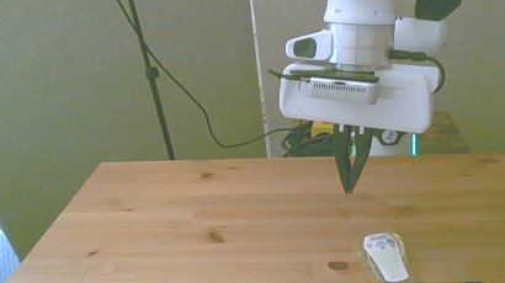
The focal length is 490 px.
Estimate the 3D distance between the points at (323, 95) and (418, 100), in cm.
12.1
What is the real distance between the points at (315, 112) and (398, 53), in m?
0.128
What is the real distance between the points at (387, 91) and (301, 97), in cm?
11.4
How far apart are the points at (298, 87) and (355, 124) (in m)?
0.088
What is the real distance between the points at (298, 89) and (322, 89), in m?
0.032
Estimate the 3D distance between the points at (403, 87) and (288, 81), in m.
0.149
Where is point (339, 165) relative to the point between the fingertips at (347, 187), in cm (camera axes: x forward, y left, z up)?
-1.9, 1.3, 3.0
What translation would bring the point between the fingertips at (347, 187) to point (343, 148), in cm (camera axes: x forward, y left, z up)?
-3.0, 0.9, 5.2
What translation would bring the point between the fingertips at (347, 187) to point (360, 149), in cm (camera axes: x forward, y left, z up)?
-3.8, -1.4, 5.0
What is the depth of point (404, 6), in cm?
62.9
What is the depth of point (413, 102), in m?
0.591
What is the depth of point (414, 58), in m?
0.585
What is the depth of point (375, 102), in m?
0.607
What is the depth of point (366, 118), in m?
0.618
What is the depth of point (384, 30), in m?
0.568
